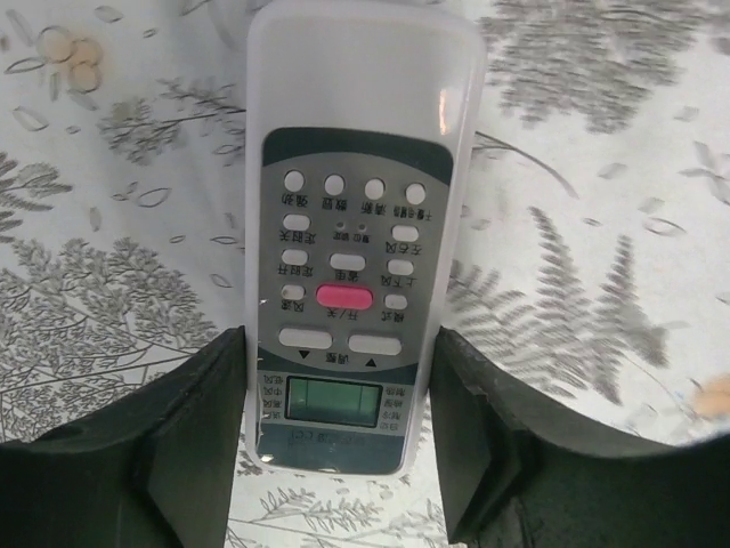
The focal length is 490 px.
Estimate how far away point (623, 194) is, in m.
0.13
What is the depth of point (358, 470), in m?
0.15
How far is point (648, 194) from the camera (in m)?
0.13
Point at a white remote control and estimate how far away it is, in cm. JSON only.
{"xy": [365, 67], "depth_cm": 10.7}
